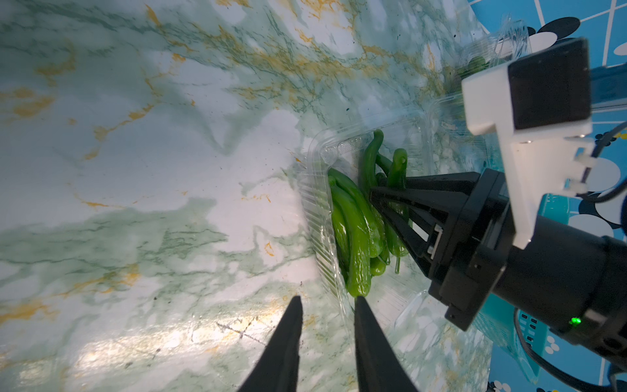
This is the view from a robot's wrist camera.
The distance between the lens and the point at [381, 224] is 21 cm.
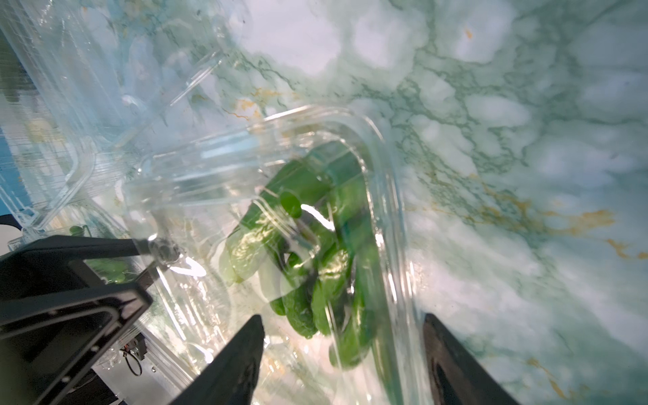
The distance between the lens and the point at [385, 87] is 11 cm.
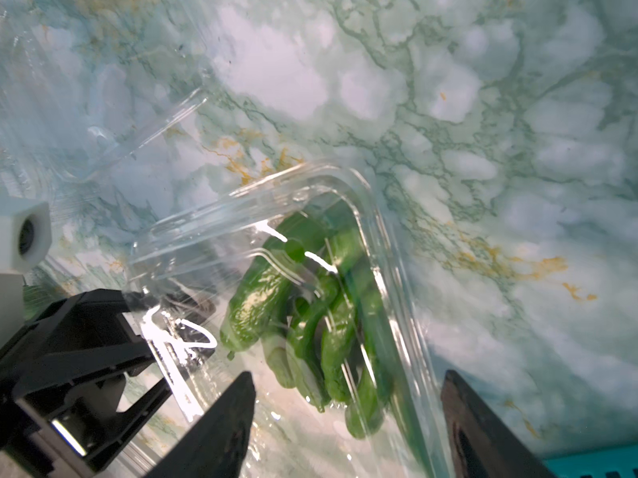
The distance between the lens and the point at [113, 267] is 26 cm.
